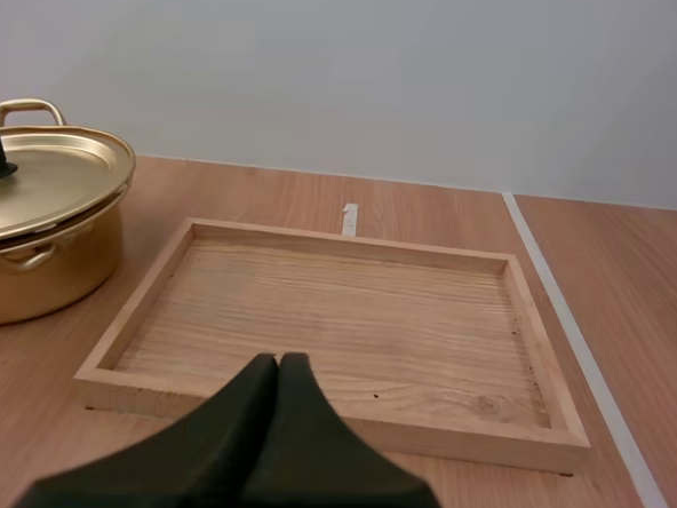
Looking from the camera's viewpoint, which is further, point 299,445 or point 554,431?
point 554,431

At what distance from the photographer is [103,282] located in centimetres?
31.8

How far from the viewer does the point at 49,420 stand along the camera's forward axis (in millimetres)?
230

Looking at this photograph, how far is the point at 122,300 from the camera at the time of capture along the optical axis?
1.004 ft

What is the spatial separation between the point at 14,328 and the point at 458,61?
0.41 m

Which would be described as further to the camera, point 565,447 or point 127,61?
point 127,61

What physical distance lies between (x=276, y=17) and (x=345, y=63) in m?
0.07

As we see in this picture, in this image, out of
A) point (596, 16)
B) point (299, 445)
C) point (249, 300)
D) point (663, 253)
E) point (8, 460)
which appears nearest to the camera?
point (299, 445)

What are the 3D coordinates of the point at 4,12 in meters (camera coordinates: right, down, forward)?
(-0.314, -0.227, 0.410)

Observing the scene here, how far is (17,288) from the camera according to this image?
25.9 centimetres

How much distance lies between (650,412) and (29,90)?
1.974 feet

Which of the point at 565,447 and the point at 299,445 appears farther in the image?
the point at 565,447

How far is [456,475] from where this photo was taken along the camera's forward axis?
0.22 m

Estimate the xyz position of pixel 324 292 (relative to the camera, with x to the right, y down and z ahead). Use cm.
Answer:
(-1.0, 2.7, 31.6)

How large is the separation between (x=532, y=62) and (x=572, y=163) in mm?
115

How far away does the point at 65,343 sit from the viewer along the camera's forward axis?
0.27 m

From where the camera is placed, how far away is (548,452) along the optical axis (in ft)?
0.72

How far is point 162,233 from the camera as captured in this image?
37.3cm

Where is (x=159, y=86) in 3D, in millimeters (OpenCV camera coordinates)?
(-180, -168, 441)

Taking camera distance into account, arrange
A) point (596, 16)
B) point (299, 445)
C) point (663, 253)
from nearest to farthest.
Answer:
point (299, 445) < point (596, 16) < point (663, 253)

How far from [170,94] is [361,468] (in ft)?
1.52

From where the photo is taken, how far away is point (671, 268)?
1.265ft

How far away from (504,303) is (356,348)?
0.12 metres
